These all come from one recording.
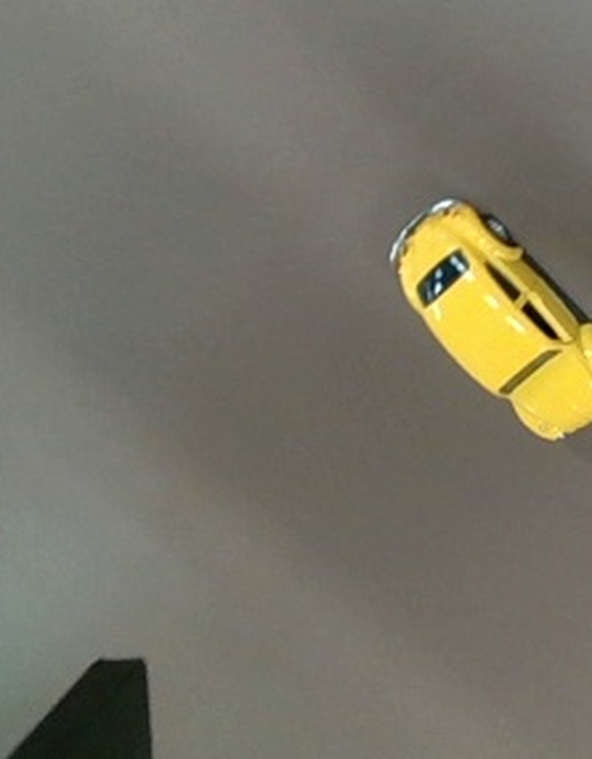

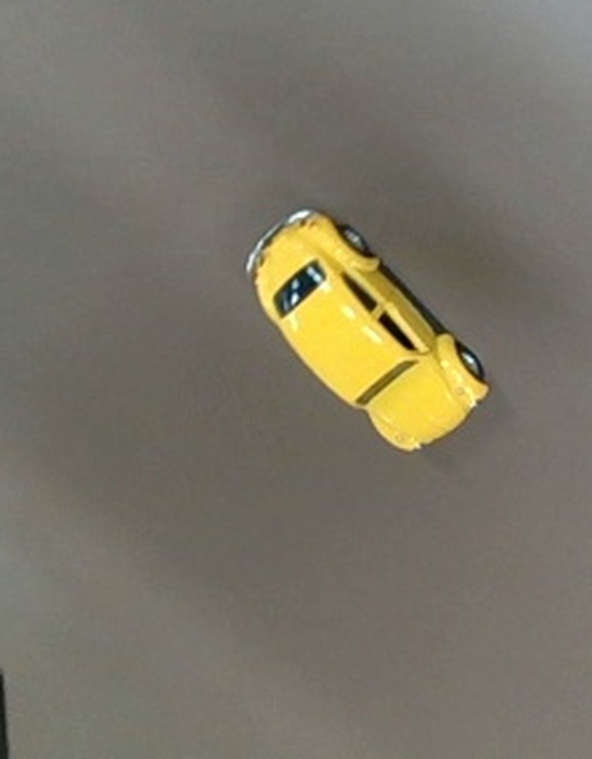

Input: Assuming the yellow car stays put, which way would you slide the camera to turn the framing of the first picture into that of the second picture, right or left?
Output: right
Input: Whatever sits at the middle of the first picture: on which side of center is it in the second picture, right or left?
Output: left
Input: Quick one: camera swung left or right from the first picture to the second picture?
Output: right
